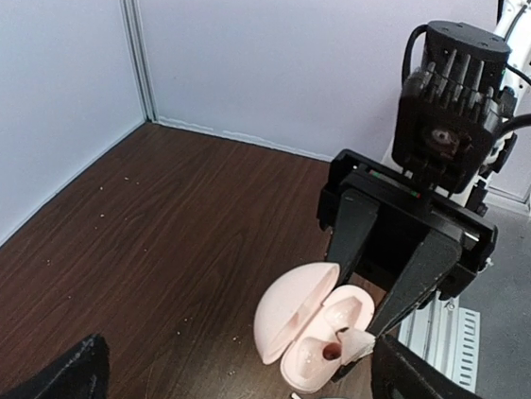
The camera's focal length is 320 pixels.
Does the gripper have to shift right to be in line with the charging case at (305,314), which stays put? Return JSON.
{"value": true}
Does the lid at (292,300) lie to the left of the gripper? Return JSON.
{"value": false}
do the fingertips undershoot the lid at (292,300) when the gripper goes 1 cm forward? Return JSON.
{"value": true}
